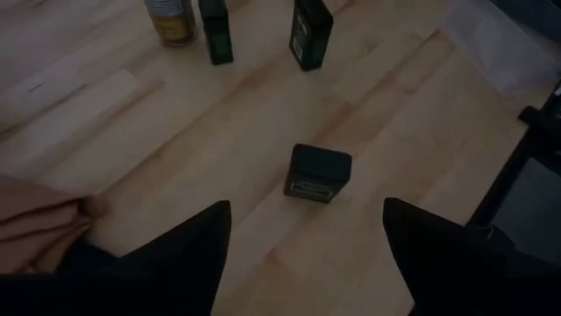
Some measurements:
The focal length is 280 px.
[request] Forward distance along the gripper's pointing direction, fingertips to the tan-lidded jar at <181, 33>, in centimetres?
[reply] 33.7 centimetres
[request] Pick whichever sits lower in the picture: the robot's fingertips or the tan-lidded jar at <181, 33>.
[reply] The robot's fingertips
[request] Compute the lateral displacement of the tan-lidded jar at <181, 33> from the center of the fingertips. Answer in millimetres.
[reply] Left: 153 millimetres
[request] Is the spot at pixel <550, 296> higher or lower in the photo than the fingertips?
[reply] Lower
